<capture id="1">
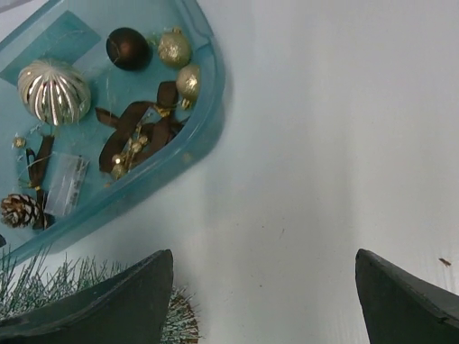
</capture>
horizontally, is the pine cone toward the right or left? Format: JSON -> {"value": "left"}
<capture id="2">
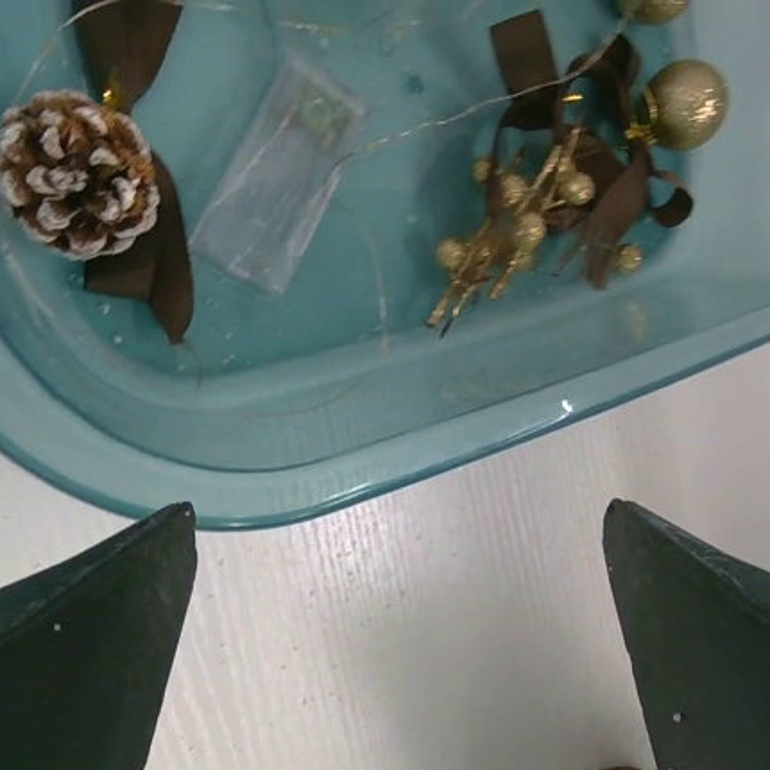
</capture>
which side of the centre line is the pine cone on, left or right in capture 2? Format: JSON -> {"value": "left"}
